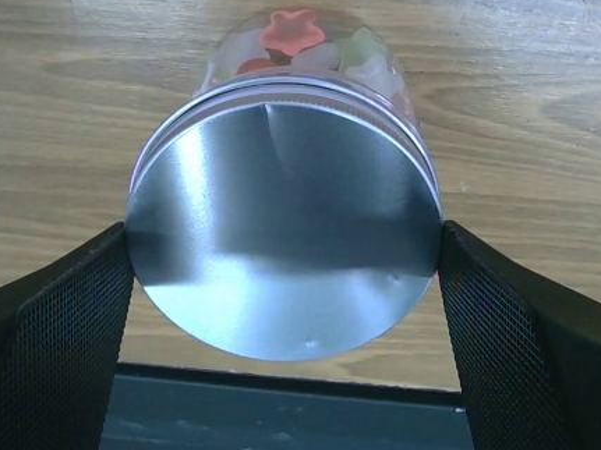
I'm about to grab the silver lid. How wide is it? 7.7 centimeters
